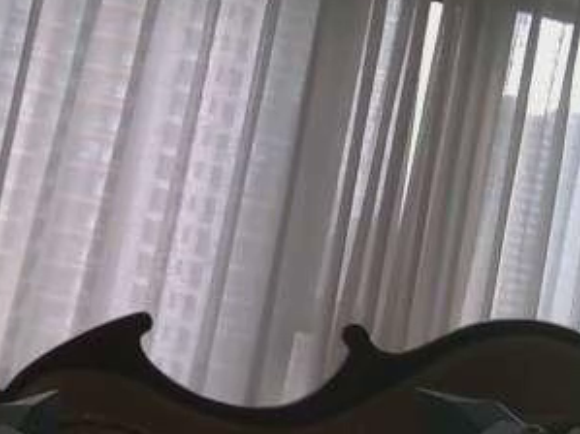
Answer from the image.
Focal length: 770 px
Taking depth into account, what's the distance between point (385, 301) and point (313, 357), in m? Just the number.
0.31

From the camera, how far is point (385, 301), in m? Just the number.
2.64

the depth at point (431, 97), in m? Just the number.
2.72

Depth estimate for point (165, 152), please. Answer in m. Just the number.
2.50

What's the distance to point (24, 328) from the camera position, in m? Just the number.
2.38

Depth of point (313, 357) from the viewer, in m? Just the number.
2.57

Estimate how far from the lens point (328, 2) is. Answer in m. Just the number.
2.65

